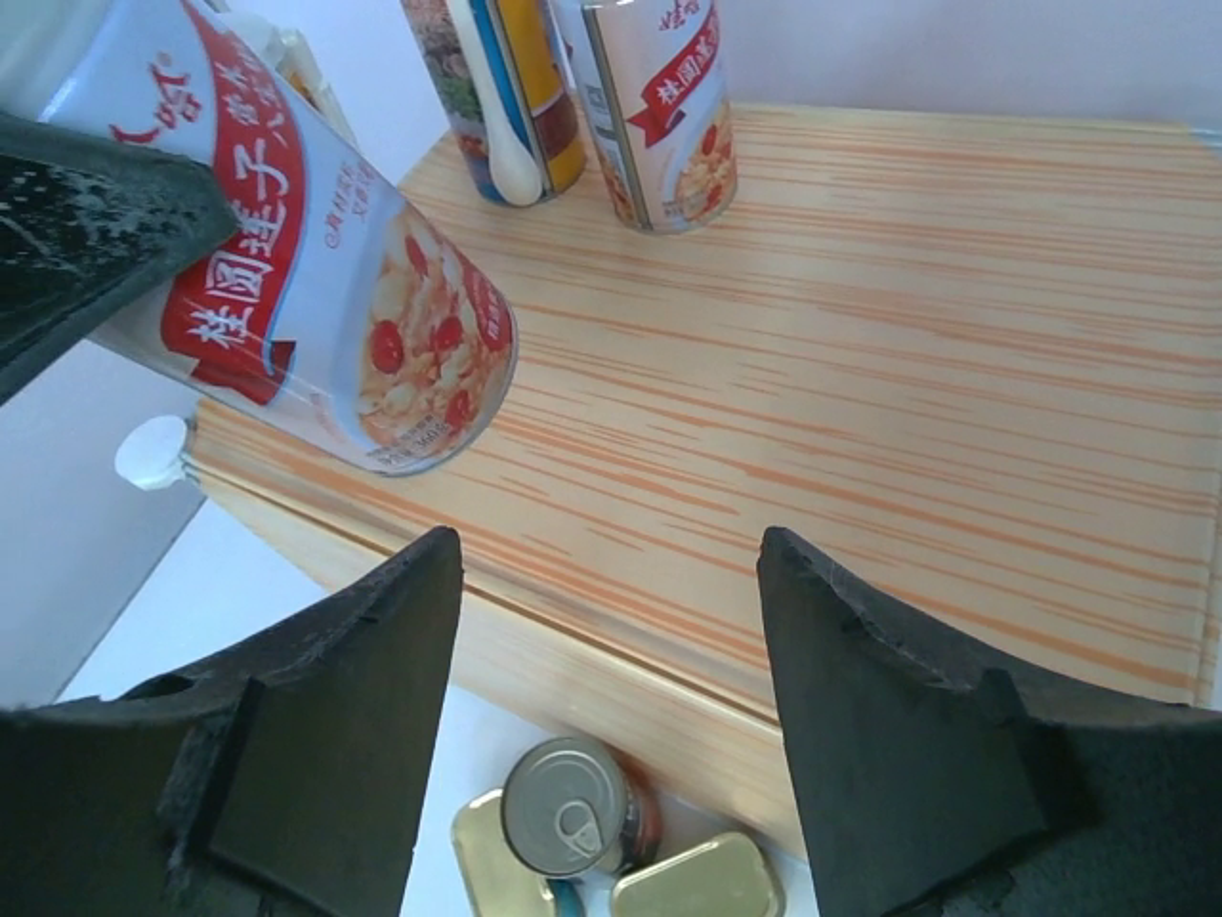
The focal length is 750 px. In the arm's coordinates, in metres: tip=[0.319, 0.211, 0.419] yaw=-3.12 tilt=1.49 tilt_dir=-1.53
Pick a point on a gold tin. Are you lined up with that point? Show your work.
Gold tin: at (722, 877)
Where the gripper would land, going straight down: (695, 693)
Offset right in the image ~ -0.030 m (measured in the arm's xy plane; from this camera angle, the point appears right of the landing spot)
Offset up in the image ~ -0.030 m
Image right, in the arm's axes = (cos(yaw), sin(yaw)) = (cos(-3.12), sin(-3.12)) = (-1.000, -0.022)
Image up, in the arm's axes = (-sin(yaw), cos(yaw)) = (0.022, -1.000)
Move = offset right * image right + offset up * image up = -0.030 * (-1.000, -0.022) + (-0.030) * (0.022, -1.000) = (0.029, 0.031) m
Goal = tip + move = (0.319, 0.211) + (0.029, 0.031) = (0.348, 0.242) m
Length of the move = sqrt(0.029**2 + 0.031**2) = 0.042 m
Lined up (within 0.02 m)? 0.042 >= 0.02, so no
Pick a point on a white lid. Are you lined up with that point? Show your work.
White lid: at (149, 453)
Where the gripper would land, going straight down: (695, 693)
Offset right in the image ~ -0.242 m
Offset up in the image ~ 0.124 m
Image right, in the arm's axes = (cos(yaw), sin(yaw)) = (cos(-3.12), sin(-3.12)) = (-1.000, -0.022)
Image up, in the arm's axes = (-sin(yaw), cos(yaw)) = (0.022, -1.000)
Move = offset right * image right + offset up * image up = -0.242 * (-1.000, -0.022) + 0.124 * (0.022, -1.000) = (0.245, -0.119) m
Goal = tip + move = (0.319, 0.211) + (0.245, -0.119) = (0.564, 0.092) m
Length of the move = sqrt(0.245**2 + (-0.119)**2) = 0.272 m
Lined up (within 0.02 m)? 0.272 >= 0.02, so no
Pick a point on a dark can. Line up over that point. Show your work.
Dark can: at (579, 810)
Where the gripper would land, going straight down: (695, 693)
Offset right in the image ~ -0.100 m
Offset up in the image ~ 0.000 m
Image right, in the arm's axes = (cos(yaw), sin(yaw)) = (cos(-3.12), sin(-3.12)) = (-1.000, -0.022)
Image up, in the arm's axes = (-sin(yaw), cos(yaw)) = (0.022, -1.000)
Move = offset right * image right + offset up * image up = -0.100 * (-1.000, -0.022) + 0.000 * (0.022, -1.000) = (0.100, 0.002) m
Goal = tip + move = (0.319, 0.211) + (0.100, 0.002) = (0.419, 0.213) m
Length of the move = sqrt(0.100**2 + 0.002**2) = 0.100 m
Lined up before moving (within 0.02 m)? 0.100 >= 0.02, so no
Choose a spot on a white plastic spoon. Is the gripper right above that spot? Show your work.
White plastic spoon: at (516, 170)
Where the gripper would land, going straight down: (695, 693)
Offset right in the image ~ -0.068 m
Offset up in the image ~ 0.257 m
Image right, in the arm's axes = (cos(yaw), sin(yaw)) = (cos(-3.12), sin(-3.12)) = (-1.000, -0.022)
Image up, in the arm's axes = (-sin(yaw), cos(yaw)) = (0.022, -1.000)
Move = offset right * image right + offset up * image up = -0.068 * (-1.000, -0.022) + 0.257 * (0.022, -1.000) = (0.074, -0.256) m
Goal = tip + move = (0.319, 0.211) + (0.074, -0.256) = (0.393, -0.045) m
Length of the move = sqrt(0.074**2 + (-0.256)**2) = 0.266 m
Lined up (within 0.02 m)? 0.266 >= 0.02, so no
